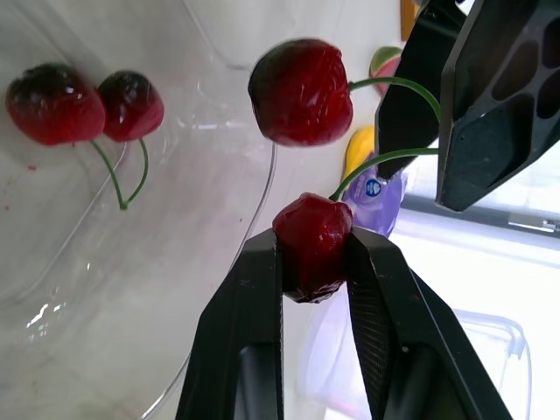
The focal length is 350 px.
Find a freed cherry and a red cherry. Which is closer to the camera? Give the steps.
Freed cherry: pixel (53, 105), depth ≈ 12.6 cm
Red cherry: pixel (298, 83), depth ≈ 9.3 cm
Comparison: 9.3 < 12.6
Closer to the camera: red cherry
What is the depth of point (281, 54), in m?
0.097
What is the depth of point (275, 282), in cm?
7.1
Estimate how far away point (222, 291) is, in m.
0.069
